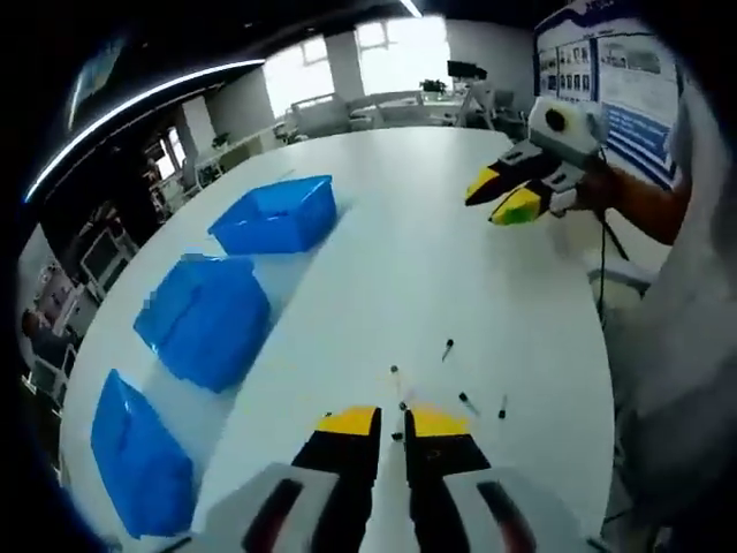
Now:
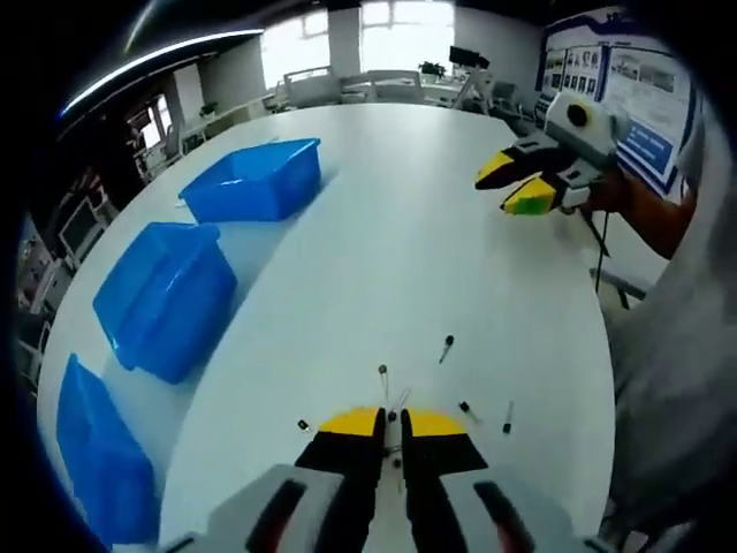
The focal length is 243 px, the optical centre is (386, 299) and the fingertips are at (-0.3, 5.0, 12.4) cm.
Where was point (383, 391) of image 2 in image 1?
[395, 387]
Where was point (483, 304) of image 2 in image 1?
[481, 310]
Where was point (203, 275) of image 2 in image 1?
[240, 301]
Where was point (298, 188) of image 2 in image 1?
[318, 222]
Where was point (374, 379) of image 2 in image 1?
[387, 377]
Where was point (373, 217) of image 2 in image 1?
[385, 242]
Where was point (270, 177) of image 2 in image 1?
[292, 215]
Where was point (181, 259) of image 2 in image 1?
[219, 288]
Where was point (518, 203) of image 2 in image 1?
[505, 214]
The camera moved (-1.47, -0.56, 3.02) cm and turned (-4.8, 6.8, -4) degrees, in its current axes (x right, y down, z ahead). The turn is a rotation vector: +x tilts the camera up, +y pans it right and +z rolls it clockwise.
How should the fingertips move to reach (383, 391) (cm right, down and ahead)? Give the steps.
Same point in image 1: (395, 387)
Lens distortion: small
With the camera's turn undone = (395, 387) rotated by (4.8, -6.8, 4) degrees = (361, 364)
Disparity in y = 364 − 391 = -27 px
Pixels from centre = 364 − 299 = 65 px
Depth = (focal length × move down − pixels from centre × move ahead) / disparity = (243 × (-0.56) − 65 × 3.02) / (-27) = (-136.08 − 196.3) / (-27) = -332.38 / (-27) = 12.3 cm
Right of the camera ≈ -0.2 cm
Down from the camera ≈ 4.9 cm
From the fingertips = (right, down, depth) − fingertips = (-0.2, 4.9, 12.3) − (-0.3, 5.0, 12.4) = (0.1, -0.1, -0.1) cm
Between the fingers? yes
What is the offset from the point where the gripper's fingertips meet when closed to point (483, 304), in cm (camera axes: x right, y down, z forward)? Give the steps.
Same point in image 1: (481, 310)
Lens distortion: small
With the camera's turn undone = (481, 310) rotated by (4.8, -6.8, 4) degrees = (449, 295)
Disparity in x = 449 − 483 = -34 px
Pixels from centre = 449 − 386 = 63 px
Depth = (focal length × move right − pixels from centre × move ahead) / disparity = (243 × (-1.47) − 63 × 3.02) / (-34) = (-357.21 − 190.26) / (-34) = -547.47 / (-34) = 16.1 cm
Right of the camera ≈ 6.8 cm
Down from the camera ≈ 0.3 cm
From the fingertips = (right, down, depth) − fingertips = (6.8, 0.3, 16.1) − (-0.3, 5.0, 12.4) = (7.1, -4.7, 3.7) cm
Between the fingers? no
